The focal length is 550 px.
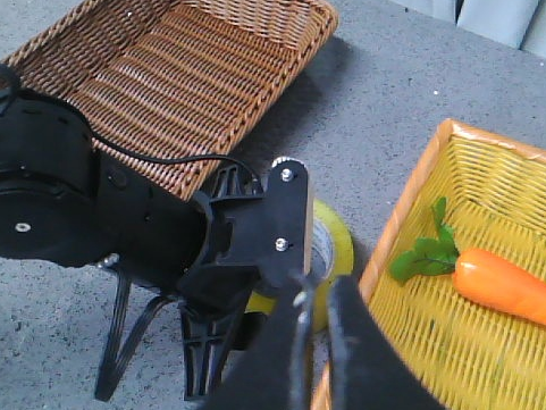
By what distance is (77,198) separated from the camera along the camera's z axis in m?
0.251

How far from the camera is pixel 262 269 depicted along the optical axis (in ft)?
0.983

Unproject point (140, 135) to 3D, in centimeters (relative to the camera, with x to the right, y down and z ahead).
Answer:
(-12.9, -6.8, 55.1)

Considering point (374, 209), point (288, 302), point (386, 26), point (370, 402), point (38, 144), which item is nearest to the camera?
point (370, 402)

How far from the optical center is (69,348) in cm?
45.5

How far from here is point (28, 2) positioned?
2.259 feet

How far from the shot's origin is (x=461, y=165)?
484 mm

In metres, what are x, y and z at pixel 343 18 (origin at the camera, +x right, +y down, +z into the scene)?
(0.085, -0.225, 0.655)

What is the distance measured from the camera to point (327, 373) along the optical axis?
96mm

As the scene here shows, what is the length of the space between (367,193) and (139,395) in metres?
0.255

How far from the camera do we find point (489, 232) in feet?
1.574

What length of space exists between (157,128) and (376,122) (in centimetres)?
22.2

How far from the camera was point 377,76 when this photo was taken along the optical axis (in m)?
0.602

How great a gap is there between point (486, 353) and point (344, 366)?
0.386 m

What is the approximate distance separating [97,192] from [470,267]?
289 mm

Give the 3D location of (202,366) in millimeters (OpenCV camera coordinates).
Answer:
(-41, 94, 338)

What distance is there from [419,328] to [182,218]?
8.70 inches

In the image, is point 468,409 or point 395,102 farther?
point 395,102

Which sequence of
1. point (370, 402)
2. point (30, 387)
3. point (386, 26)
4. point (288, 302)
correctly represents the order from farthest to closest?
point (386, 26), point (30, 387), point (288, 302), point (370, 402)

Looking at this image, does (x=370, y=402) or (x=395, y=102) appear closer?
(x=370, y=402)

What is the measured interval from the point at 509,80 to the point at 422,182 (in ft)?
0.764

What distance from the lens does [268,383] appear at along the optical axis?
0.255 ft

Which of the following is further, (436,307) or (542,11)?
(542,11)
